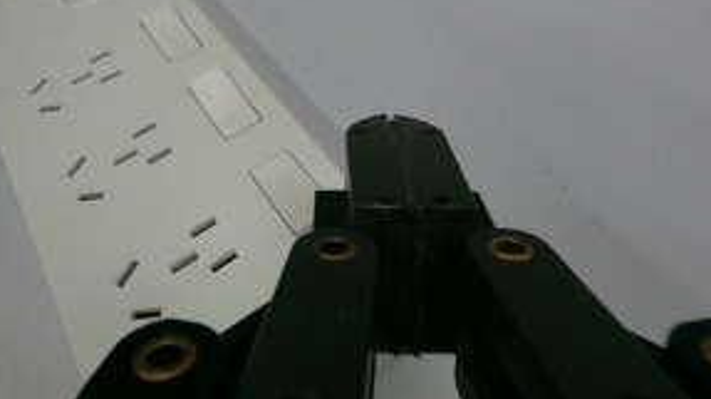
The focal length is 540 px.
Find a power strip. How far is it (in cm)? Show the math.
Pixel: (167, 167)
Endpoints: (14, 193), (274, 96)
Span in the image = sqrt((274 - 14)**2 + (193 - 96)**2) = 278 px
True span ~ 8.6 cm
Distance = focal length * true span / span in the image = 540 * 8.6 / 278 = 16.7 cm
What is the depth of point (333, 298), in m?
0.06
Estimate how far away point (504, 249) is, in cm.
7.2
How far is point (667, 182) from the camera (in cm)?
17.5
